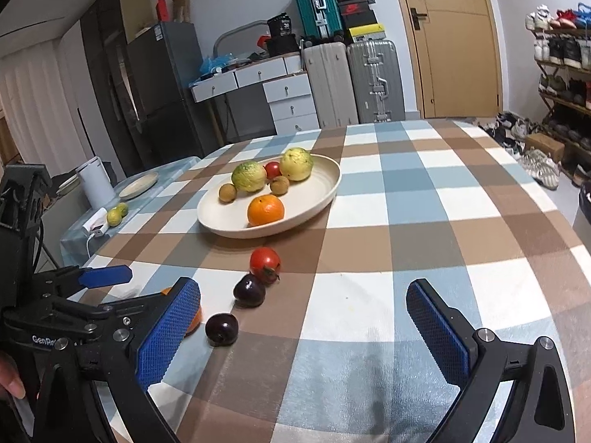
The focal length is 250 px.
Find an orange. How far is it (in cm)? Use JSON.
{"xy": [265, 208], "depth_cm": 26.4}
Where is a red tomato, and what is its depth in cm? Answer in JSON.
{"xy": [265, 262], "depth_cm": 20.5}
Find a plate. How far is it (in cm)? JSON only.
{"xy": [144, 182], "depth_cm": 87.9}
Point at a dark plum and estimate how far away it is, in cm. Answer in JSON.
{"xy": [222, 326], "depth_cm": 16.1}
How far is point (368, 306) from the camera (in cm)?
17.2
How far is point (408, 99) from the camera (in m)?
2.00
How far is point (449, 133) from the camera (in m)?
0.43
